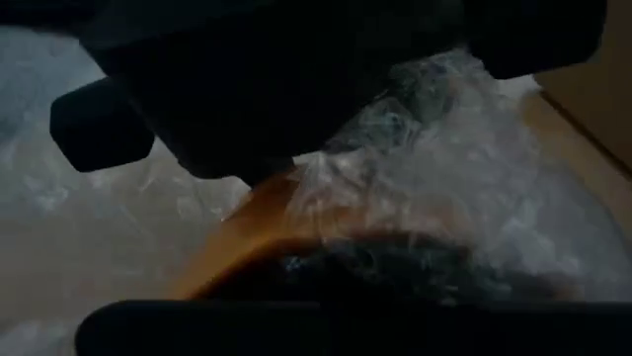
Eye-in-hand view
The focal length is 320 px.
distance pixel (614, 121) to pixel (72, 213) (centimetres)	36.2
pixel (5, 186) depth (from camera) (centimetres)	21.8
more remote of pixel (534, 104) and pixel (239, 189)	pixel (534, 104)
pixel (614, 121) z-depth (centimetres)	21.2
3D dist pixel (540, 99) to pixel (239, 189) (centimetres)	25.7
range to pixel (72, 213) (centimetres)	20.4
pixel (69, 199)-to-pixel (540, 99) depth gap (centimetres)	5.4
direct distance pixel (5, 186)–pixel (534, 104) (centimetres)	40.3
